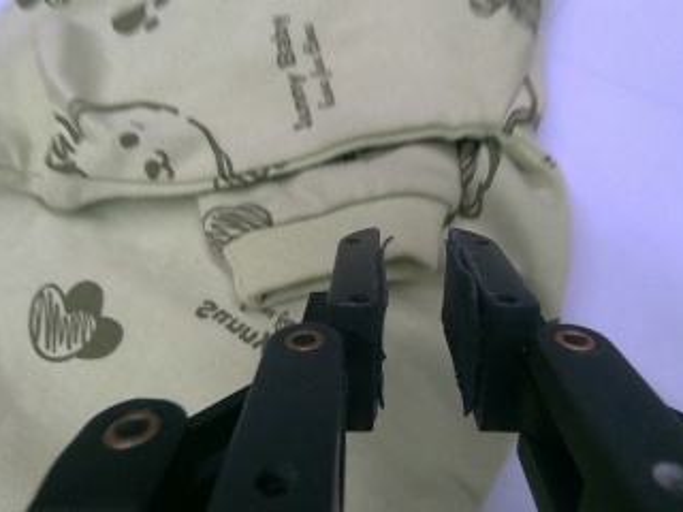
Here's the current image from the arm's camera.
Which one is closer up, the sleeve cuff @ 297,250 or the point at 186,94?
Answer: the sleeve cuff @ 297,250
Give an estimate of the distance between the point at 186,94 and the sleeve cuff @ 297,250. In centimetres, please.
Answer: about 7.7 centimetres
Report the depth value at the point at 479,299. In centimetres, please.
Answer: about 7.9 centimetres
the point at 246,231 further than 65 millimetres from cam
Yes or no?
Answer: yes
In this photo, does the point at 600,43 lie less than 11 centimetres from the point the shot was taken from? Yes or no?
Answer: no
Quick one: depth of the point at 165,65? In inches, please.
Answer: about 6.7 inches
